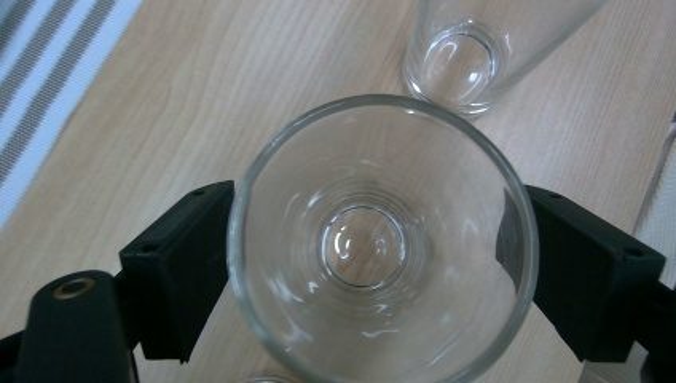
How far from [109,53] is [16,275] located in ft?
0.43

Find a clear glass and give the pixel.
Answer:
(383, 240)

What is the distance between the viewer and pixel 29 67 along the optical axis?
200 millimetres

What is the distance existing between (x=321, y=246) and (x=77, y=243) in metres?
0.13

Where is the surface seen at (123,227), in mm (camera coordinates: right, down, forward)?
(-115, 19, 185)

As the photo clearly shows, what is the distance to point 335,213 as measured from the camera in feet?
0.56

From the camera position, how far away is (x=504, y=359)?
0.17 metres

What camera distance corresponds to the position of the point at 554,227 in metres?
0.08

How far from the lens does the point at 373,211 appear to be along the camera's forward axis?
174mm

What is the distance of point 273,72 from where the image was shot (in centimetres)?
19.5

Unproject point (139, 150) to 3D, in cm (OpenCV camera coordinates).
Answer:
(-11.0, -2.3, 19.1)

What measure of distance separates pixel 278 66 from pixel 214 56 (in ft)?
0.12

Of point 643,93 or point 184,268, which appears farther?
point 643,93

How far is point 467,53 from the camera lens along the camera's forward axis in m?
0.18

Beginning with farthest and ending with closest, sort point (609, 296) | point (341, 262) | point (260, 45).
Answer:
point (260, 45), point (341, 262), point (609, 296)

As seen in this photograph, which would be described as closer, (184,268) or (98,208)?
(184,268)

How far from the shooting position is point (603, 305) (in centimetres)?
6.8

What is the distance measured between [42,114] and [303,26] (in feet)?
0.52
